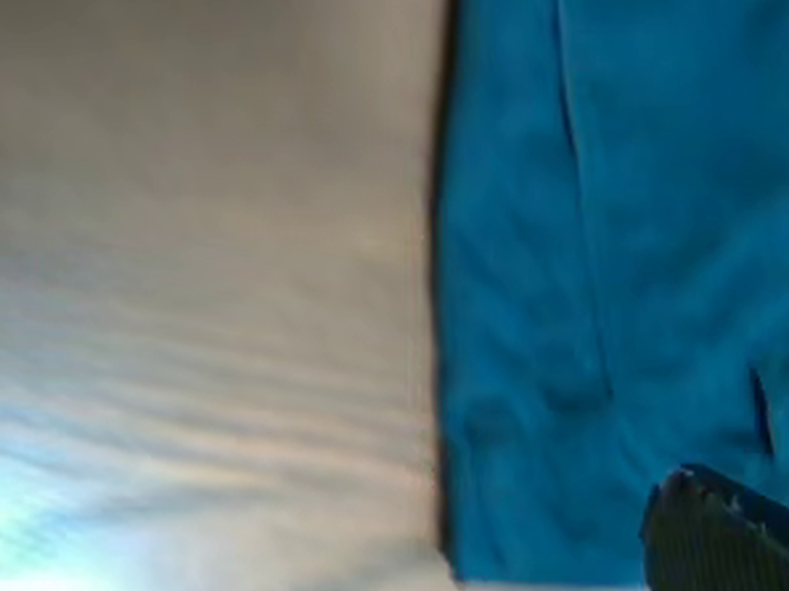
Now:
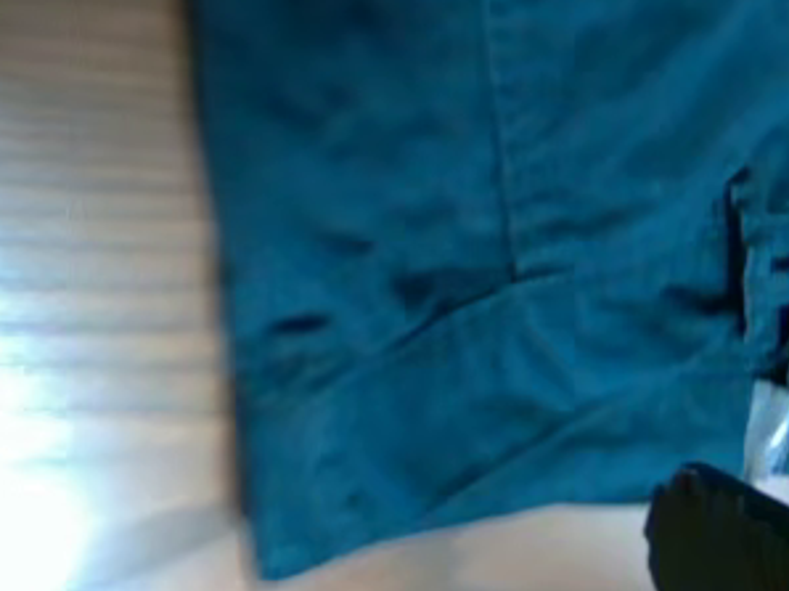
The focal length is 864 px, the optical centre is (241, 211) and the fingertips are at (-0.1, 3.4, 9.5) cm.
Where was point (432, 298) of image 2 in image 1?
[566, 404]
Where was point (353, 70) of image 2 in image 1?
[519, 259]
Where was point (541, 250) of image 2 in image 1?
[628, 384]
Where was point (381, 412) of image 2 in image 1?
[538, 471]
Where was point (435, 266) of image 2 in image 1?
[566, 385]
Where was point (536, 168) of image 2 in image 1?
[622, 331]
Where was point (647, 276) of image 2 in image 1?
[701, 413]
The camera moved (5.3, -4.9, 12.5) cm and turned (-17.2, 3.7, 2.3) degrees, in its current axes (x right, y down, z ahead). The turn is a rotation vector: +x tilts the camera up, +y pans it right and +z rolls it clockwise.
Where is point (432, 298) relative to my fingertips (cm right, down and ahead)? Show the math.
Same point in image 1: (566, 404)
Lens distortion: small
Without the rotation = (566, 404) rotated by (17.2, -3.7, -2.3) degrees = (500, 129)
Shift in y = 129 - 298 = -169 px
Pixels from centre = 129 - 211 = -82 px
Depth = (focal length · move down - pixels from centre · move ahead) / shift = (864 · (-4.9) - (-82) · 12.5) / (-169) = (-4233.6 - (-1025)) / (-169) = -3208.6 / (-169) = 19.0 cm
Right of the camera = (x - centre x) · depth / focal length = (432 - 241) · 19.0 / 864 = 4.2 cm
Down from the camera = (y - centre y) · depth / focal length = (298 - 211) · 19.0 / 864 = 1.9 cm
From the fingertips = (right, down, depth) - fingertips = (4.2, 1.9, 19.0) - (-0.1, 3.4, 9.5) = (4.3, -1.5, 9.5) cm
Between the fingers? no
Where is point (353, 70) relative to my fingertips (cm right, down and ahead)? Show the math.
Same point in image 1: (519, 259)
Lens distortion: small
Without the rotation = (519, 259) rotated by (17.2, -3.7, -2.3) degrees = (462, -14)
Shift in x = 462 - 353 = 109 px
Pixels from centre = 462 - 241 = 221 px
Depth = (focal length · move right - pixels from centre · move ahead) / shift = (864 · 5.3 - 221 · 12.5) / 109 = (4579.2 - 2762.5) / 109 = 1816.7 / 109 = 16.7 cm
Right of the camera = (x - centre x) · depth / focal length = (353 - 241) · 16.7 / 864 = 2.2 cm
Down from the camera = (y - centre y) · depth / focal length = (70 - 211) · 16.7 / 864 = -2.7 cm
From the fingertips = (right, down, depth) - fingertips = (2.2, -2.7, 16.7) - (-0.1, 3.4, 9.5) = (2.3, -6.1, 7.2) cm
Between the fingers? no
